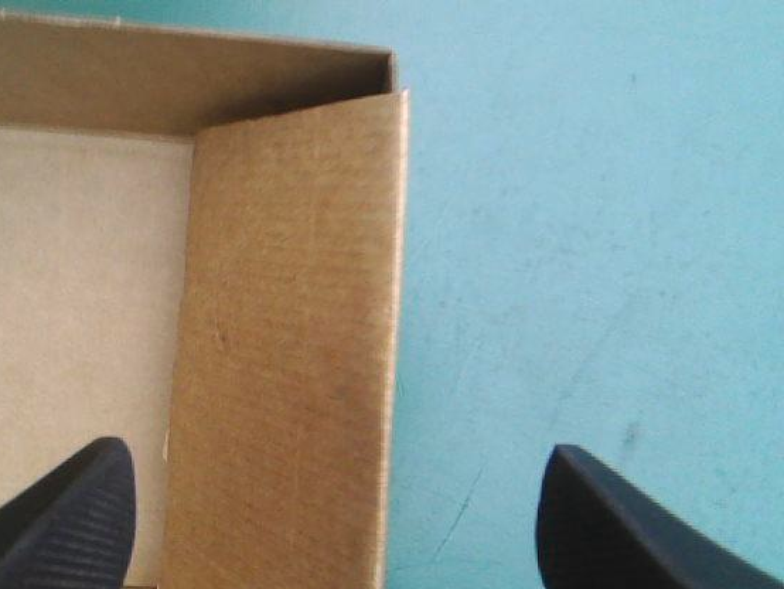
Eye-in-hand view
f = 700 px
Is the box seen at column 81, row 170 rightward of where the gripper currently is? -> no
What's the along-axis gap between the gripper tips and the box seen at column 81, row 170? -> 17.4 centimeters
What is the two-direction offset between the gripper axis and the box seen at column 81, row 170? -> left: 9.9 centimeters, up: 2.6 centimeters
